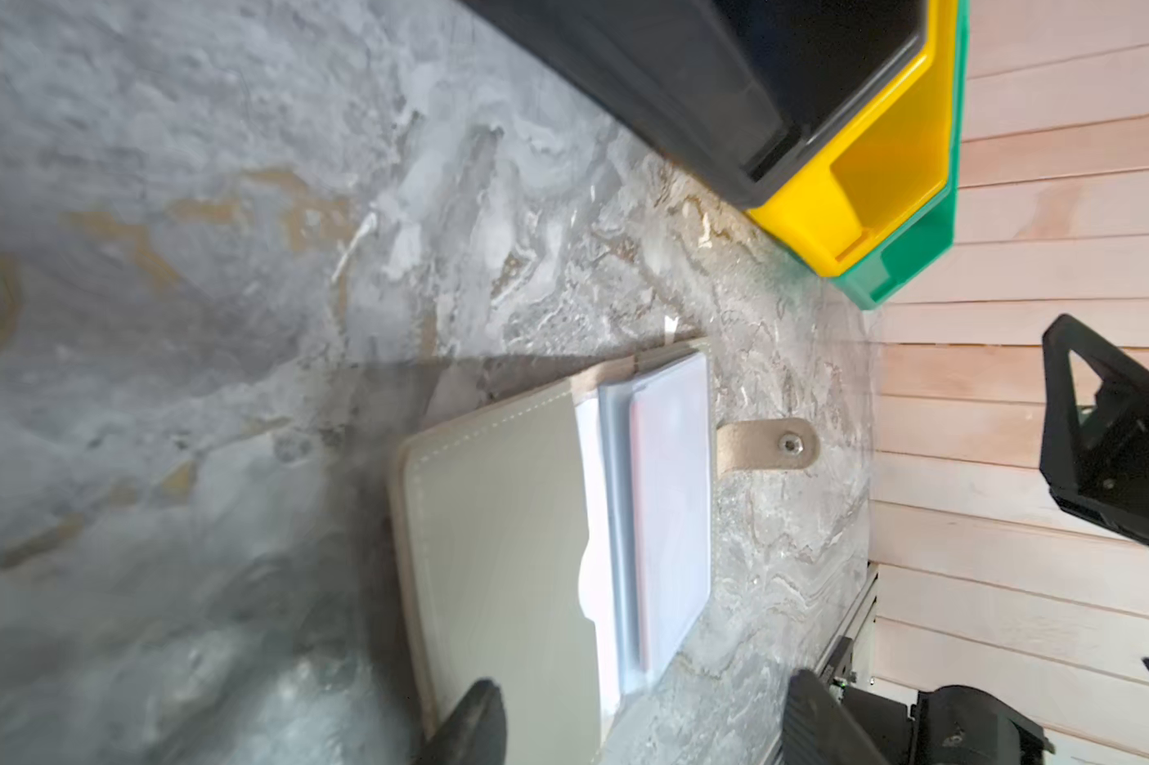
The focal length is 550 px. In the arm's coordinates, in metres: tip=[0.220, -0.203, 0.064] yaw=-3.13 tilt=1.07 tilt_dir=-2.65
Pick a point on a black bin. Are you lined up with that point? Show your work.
Black bin: pixel (733, 77)
Spot straight below the gripper: (473, 648)
Gap right in the picture ≈ 0.053 m
Gap up in the picture ≈ 0.122 m
Picture right, in the arm's axes = (cos(yaw), sin(yaw)) = (cos(-3.13), sin(-3.13)) = (-1.000, -0.012)
Picture up, in the arm's axes = (-sin(yaw), cos(yaw)) = (0.012, -1.000)
Move = gap right * picture right + gap up * picture up = 0.053 * (-1.000, -0.012) + 0.122 * (0.012, -1.000) = (-0.052, -0.123) m
New position = tip + move = (0.220, -0.203) + (-0.052, -0.123) = (0.168, -0.326) m
Length of the move = sqrt((-0.052)^2 + (-0.123)^2) = 0.134 m
Lined up (within 0.02 m)? 0.134 >= 0.02, so no
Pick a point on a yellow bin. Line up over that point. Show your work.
Yellow bin: pixel (890, 172)
Spot straight below the gripper: (473, 648)
Gap right in the picture ≈ 0.221 m
Gap up in the picture ≈ 0.142 m
Picture right, in the arm's axes = (cos(yaw), sin(yaw)) = (cos(-3.13), sin(-3.13)) = (-1.000, -0.012)
Picture up, in the arm's axes = (-sin(yaw), cos(yaw)) = (0.012, -1.000)
Move = gap right * picture right + gap up * picture up = 0.221 * (-1.000, -0.012) + 0.142 * (0.012, -1.000) = (-0.219, -0.145) m
New position = tip + move = (0.220, -0.203) + (-0.219, -0.145) = (0.001, -0.348) m
Length of the move = sqrt((-0.219)^2 + (-0.145)^2) = 0.263 m
Already lined up (within 0.02 m)? 0.263 >= 0.02, so no
